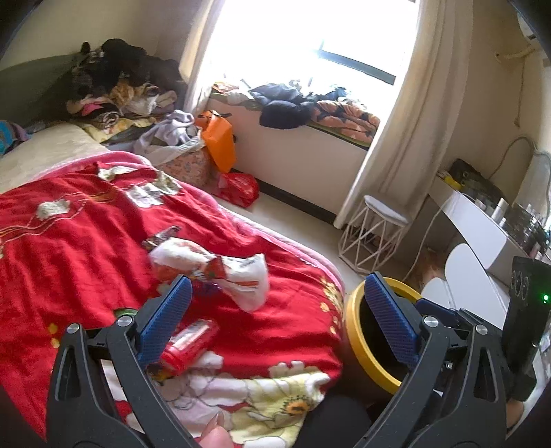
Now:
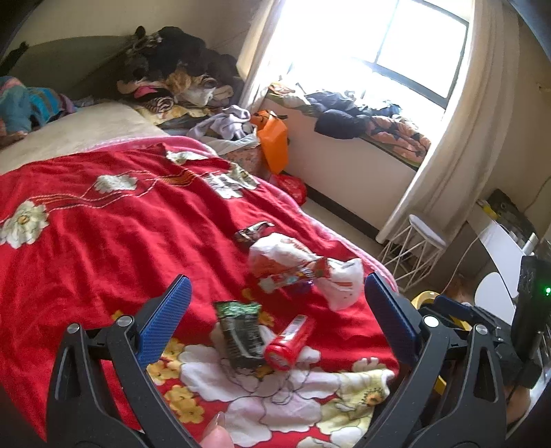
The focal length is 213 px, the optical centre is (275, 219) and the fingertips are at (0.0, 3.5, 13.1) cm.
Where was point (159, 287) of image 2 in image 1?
[76, 299]
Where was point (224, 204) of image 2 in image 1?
[139, 214]
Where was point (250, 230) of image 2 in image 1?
[158, 237]
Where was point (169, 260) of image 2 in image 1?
[86, 274]
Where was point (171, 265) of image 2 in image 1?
[87, 279]
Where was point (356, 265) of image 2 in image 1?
[257, 261]
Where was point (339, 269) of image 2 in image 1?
[237, 268]
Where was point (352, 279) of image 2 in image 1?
[257, 277]
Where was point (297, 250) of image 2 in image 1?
[191, 252]
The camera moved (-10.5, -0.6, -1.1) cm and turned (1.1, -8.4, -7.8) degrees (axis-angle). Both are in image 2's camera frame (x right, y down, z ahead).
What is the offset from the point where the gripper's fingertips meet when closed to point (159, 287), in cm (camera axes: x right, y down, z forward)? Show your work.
Same point in image 1: (76, 299)
Lens distortion: too large to triangulate
Estimated depth ~ 20.8 cm
Right of the camera ~ -13.3 cm
Down from the camera ~ 7.8 cm
From the fingertips = (right, down, depth) - fingertips = (-13.3, 7.8, 20.8) - (0.0, 3.5, 13.1) = (-13.3, 4.3, 7.7) cm
Between the fingers? no
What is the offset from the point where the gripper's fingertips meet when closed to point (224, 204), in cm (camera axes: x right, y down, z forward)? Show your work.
Same point in image 1: (139, 214)
Lens distortion: too large to triangulate
Estimated depth ~ 37.4 cm
Right of the camera = (x - centre x) * depth / focal length = (224 - 275) * 37.4 / 213 = -9.0 cm
Down from the camera = (y - centre y) * depth / focal length = (204 - 219) * 37.4 / 213 = -2.6 cm
From the fingertips = (right, down, depth) - fingertips = (-9.0, -2.6, 37.4) - (0.0, 3.5, 13.1) = (-9.0, -6.1, 24.3) cm
Between the fingers? no
